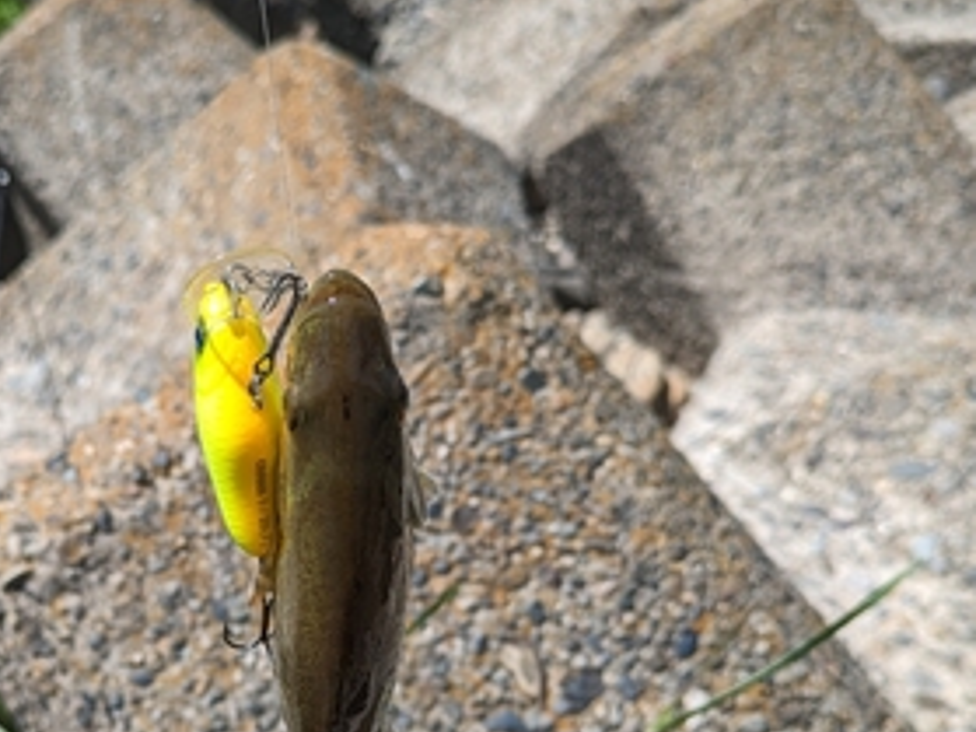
Give me the width of the yellow fishing lure, please. Measure in cm.
1.7 cm.
Along its longest axis, how long is the yellow fishing lure (cm)?
5.8 cm.
Tell me how far it is between the yellow fishing lure at <236, 408> and the dark brown fish at <365, 618>. Measure in cm.
5.2 cm.
